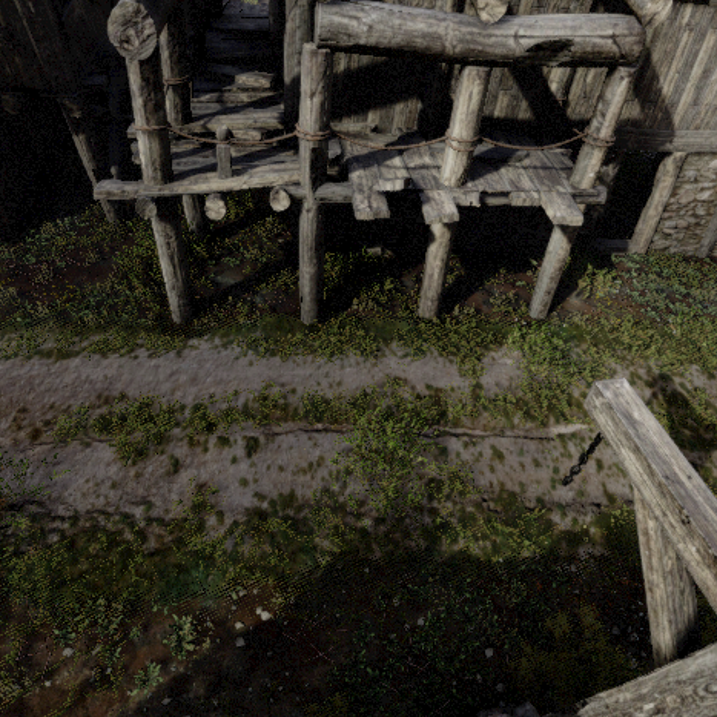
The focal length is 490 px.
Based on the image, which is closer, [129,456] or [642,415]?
[642,415]

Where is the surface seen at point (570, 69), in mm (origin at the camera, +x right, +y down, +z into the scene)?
(3913, -5267, 9024)

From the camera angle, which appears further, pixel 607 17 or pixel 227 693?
pixel 607 17

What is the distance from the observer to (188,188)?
7822 mm

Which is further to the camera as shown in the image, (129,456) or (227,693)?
(129,456)

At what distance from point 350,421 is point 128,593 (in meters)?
3.74

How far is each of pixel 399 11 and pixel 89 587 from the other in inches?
328

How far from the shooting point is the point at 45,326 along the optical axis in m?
9.56

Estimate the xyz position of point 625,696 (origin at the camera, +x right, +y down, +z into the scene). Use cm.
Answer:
(143, 181, 243)

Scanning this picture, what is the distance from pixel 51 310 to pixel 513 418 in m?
8.63

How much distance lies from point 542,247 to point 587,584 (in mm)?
7832

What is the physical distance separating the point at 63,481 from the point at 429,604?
5.27 metres

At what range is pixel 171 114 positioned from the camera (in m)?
9.52

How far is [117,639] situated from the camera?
231 inches

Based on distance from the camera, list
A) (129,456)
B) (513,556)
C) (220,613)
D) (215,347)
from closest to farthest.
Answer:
(220,613) < (513,556) < (129,456) < (215,347)

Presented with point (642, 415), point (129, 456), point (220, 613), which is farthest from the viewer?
point (129, 456)

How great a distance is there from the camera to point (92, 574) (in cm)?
627

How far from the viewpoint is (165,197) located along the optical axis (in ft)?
26.3

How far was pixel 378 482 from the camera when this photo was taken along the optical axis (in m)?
7.05

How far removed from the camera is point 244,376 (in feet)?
27.7

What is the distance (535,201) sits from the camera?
8099 mm

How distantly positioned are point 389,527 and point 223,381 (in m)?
3.70

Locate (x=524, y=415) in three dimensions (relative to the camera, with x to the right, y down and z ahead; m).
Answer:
(2.83, 0.98, 8.09)
